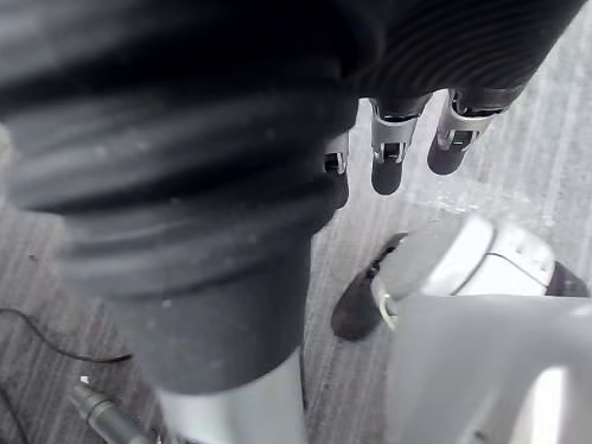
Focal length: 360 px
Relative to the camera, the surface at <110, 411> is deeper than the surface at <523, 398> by 0.397 m.
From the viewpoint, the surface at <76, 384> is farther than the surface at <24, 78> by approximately 0.548 m.
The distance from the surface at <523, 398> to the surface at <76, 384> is 0.679 m.
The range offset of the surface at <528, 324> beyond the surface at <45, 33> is 0.122 m.
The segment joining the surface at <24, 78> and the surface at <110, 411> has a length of 0.633 m.
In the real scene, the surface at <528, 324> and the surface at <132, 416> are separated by 0.616 m, point to point.
